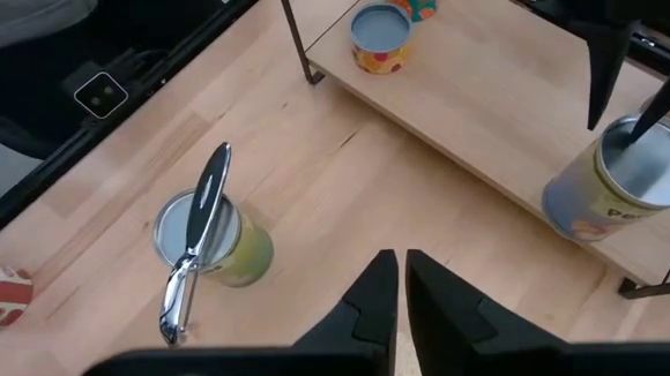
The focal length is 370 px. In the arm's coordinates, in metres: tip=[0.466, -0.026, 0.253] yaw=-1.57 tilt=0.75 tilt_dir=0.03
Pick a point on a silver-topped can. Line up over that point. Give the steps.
Silver-topped can: pixel (625, 180)
Spot straight below the gripper: (390, 333)
Error right in the picture ≈ 0.151 m
Error up in the picture ≈ 0.083 m
Picture right, in the arm's axes = (cos(yaw), sin(yaw)) = (cos(-1.57), sin(-1.57)) = (0.001, -1.000)
Picture up, in the arm's axes = (-sin(yaw), cos(yaw)) = (1.000, 0.001)
Move = error right * picture right + error up * picture up = 0.151 * (0.001, -1.000) + 0.083 * (1.000, 0.001) = (0.083, -0.151) m
New position = tip + move = (0.466, -0.026) + (0.083, -0.151) = (0.549, -0.177) m
Distance to move = sqrt(0.083^2 + (-0.151)^2) = 0.172 m
Lined up before moving (within 0.02 m)? 0.172 >= 0.02, so no
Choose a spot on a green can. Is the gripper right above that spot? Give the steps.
Green can: pixel (239, 249)
Spot straight below the gripper: (390, 333)
Error right in the picture ≈ -0.120 m
Error up in the picture ≈ 0.058 m
Picture right, in the arm's axes = (cos(yaw), sin(yaw)) = (cos(-1.57), sin(-1.57)) = (0.001, -1.000)
Picture up, in the arm's axes = (-sin(yaw), cos(yaw)) = (1.000, 0.001)
Move = error right * picture right + error up * picture up = -0.120 * (0.001, -1.000) + 0.058 * (1.000, 0.001) = (0.058, 0.120) m
New position = tip + move = (0.466, -0.026) + (0.058, 0.120) = (0.524, 0.094) m
Distance to move = sqrt(0.058^2 + 0.120^2) = 0.133 m
Lined up (within 0.02 m)? 0.133 >= 0.02, so no
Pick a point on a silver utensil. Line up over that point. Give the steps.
Silver utensil: pixel (209, 190)
Spot straight below the gripper: (390, 333)
Error right in the picture ≈ -0.138 m
Error up in the picture ≈ 0.096 m
Picture right, in the arm's axes = (cos(yaw), sin(yaw)) = (cos(-1.57), sin(-1.57)) = (0.001, -1.000)
Picture up, in the arm's axes = (-sin(yaw), cos(yaw)) = (1.000, 0.001)
Move = error right * picture right + error up * picture up = -0.138 * (0.001, -1.000) + 0.096 * (1.000, 0.001) = (0.096, 0.138) m
New position = tip + move = (0.466, -0.026) + (0.096, 0.138) = (0.562, 0.112) m
Distance to move = sqrt(0.096^2 + 0.138^2) = 0.168 m
Lined up before moving (within 0.02 m)? 0.168 >= 0.02, so no
